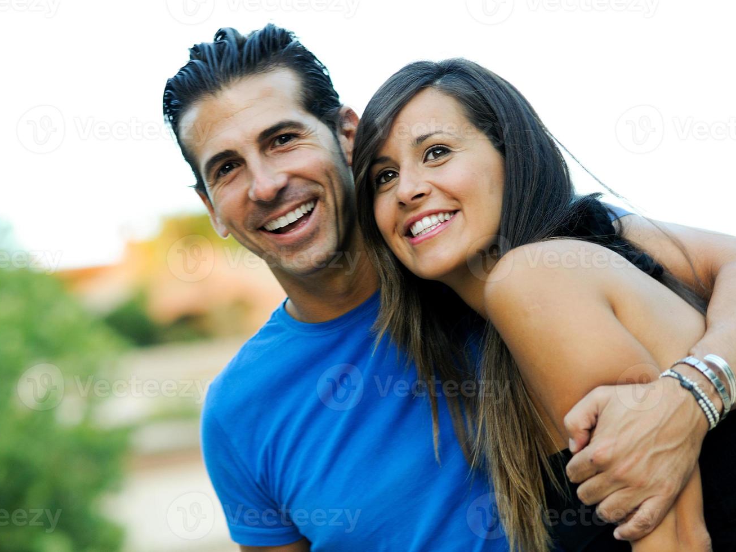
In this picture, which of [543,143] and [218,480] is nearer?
[543,143]

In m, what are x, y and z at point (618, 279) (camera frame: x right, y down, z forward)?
(0.54, 0.01, 1.66)

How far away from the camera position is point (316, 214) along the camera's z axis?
2.37 metres

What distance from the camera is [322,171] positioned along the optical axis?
2383mm

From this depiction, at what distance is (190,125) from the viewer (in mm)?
2488

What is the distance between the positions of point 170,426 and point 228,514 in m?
8.21

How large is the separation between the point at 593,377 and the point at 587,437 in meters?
0.12

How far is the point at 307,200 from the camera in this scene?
2.38 m

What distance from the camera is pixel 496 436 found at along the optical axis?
75.6 inches

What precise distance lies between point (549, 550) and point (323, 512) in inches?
26.9

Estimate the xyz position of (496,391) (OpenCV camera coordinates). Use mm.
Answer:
(325, 292, 1941)

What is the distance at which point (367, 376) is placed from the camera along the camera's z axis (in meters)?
2.30

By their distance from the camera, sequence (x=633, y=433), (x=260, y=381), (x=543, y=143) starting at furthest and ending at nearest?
1. (x=260, y=381)
2. (x=543, y=143)
3. (x=633, y=433)

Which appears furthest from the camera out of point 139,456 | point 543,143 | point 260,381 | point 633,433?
point 139,456

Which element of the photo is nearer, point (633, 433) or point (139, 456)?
point (633, 433)

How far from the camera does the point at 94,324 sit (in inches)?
299

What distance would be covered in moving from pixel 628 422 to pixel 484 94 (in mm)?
986

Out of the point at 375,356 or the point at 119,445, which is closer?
the point at 375,356

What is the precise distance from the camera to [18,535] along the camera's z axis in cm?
499

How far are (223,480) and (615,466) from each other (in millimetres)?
1414

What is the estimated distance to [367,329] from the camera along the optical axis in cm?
241

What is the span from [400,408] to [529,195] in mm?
728

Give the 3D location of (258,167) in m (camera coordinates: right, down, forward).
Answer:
(-0.33, -0.33, 2.35)
